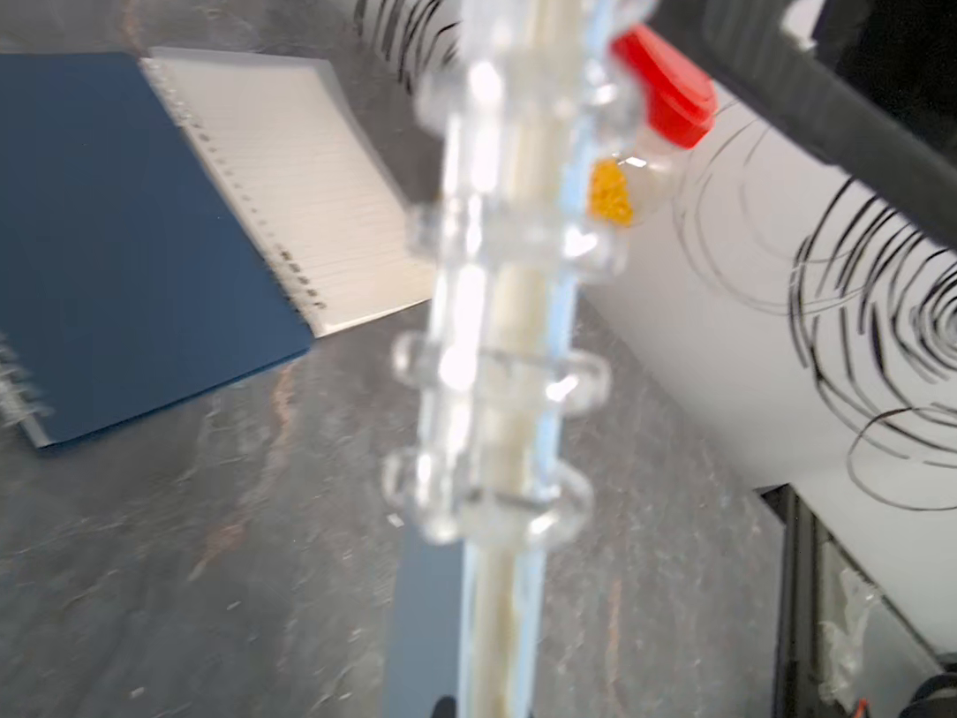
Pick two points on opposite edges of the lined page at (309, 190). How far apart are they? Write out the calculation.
Actual size ≈ 21.2 cm
Endpoints: (229, 53), (383, 315)
Size in pixels = √((383 − 229)² + (315 − 53)²) = 304 px
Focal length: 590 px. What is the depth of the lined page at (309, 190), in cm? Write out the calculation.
Depth = focal length × actual size / size in pixels = 590 × 21.2 / 304 = 41.1 cm
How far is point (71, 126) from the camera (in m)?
0.331
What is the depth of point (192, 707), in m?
0.242
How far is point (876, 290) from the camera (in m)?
0.545
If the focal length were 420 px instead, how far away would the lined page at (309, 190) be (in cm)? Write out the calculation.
Depth = focal length × actual size / size in pixels = 420 × 21.2 / 304 = 29.3 cm
